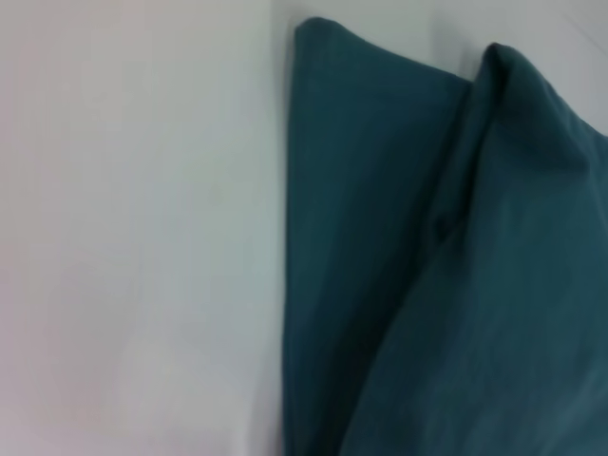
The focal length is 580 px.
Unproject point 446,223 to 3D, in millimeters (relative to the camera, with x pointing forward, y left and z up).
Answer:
(258, -66, 3)

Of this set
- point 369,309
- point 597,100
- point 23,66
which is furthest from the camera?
point 597,100

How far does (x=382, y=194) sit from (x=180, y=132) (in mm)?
94

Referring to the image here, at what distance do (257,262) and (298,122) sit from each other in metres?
0.060

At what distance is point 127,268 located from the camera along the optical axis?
18.5 centimetres

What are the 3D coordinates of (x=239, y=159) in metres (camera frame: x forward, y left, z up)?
(0.215, 0.021, 0.027)

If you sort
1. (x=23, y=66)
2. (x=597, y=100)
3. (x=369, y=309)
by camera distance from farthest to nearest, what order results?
(x=597, y=100) → (x=369, y=309) → (x=23, y=66)

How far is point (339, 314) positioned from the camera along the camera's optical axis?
0.230 metres

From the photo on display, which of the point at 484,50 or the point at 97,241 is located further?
the point at 484,50

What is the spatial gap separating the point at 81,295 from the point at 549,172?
0.704 ft

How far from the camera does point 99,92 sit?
0.187 m

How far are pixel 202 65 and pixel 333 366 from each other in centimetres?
12.3

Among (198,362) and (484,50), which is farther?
(484,50)

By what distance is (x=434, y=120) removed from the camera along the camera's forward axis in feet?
0.908

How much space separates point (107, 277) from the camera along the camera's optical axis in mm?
180

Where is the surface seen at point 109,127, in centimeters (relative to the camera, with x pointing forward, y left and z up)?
(18.8, 6.0, 3.3)

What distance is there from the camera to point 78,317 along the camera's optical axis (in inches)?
6.84

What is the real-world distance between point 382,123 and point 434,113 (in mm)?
34

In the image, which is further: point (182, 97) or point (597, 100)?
point (597, 100)

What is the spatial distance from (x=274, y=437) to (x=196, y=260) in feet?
0.225

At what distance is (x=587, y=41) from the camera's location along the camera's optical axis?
376mm

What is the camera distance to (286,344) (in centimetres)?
21.4

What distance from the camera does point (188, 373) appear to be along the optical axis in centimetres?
19.1
